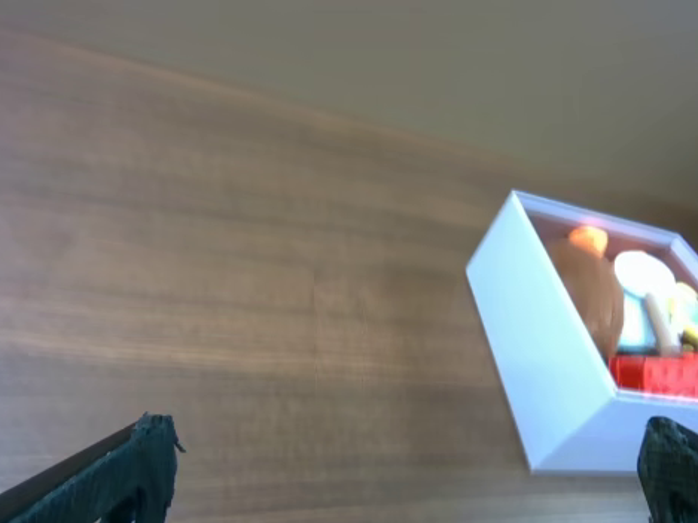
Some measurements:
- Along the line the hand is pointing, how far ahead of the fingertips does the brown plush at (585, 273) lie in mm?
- 250 millimetres
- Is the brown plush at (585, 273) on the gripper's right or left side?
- right
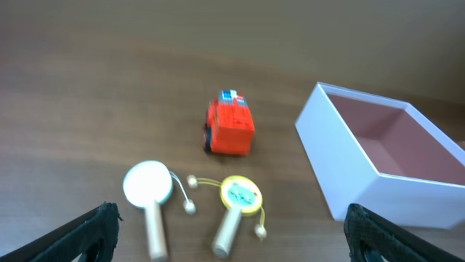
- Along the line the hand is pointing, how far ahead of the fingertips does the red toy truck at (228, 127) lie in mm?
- 189 millimetres
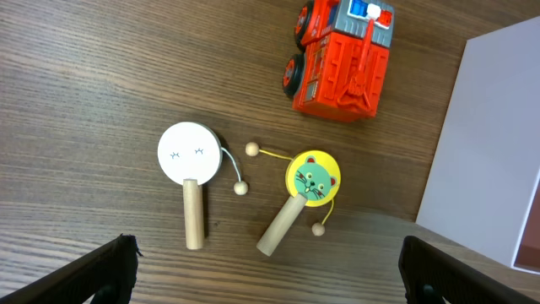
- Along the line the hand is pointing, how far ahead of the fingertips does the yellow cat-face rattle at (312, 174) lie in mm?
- 137 millimetres
